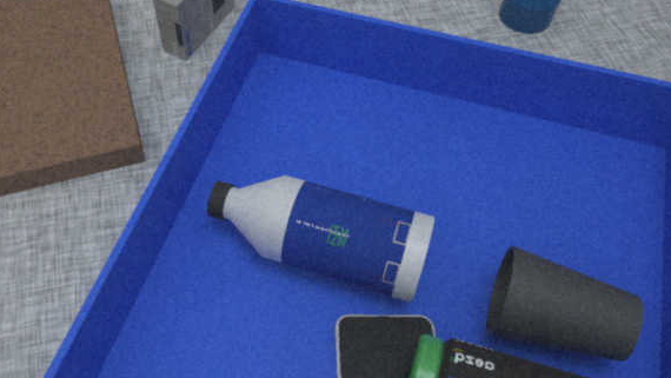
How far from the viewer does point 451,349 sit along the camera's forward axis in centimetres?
43.6

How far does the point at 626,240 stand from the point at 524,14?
25.1 centimetres

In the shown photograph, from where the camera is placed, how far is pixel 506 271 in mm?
531

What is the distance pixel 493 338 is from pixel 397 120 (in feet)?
0.72

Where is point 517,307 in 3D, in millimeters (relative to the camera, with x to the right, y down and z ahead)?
(123, 81, 471)

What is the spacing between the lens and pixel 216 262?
0.54 m

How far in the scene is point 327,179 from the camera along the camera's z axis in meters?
0.59

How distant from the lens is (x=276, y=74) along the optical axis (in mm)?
656

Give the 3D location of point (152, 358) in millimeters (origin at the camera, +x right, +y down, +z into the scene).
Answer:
(-138, 128, 490)

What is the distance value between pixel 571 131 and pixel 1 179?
513mm

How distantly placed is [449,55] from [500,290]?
0.21 metres

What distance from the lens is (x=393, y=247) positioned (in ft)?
1.59

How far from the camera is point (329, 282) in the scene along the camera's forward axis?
0.54 meters

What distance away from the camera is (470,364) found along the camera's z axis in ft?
1.40
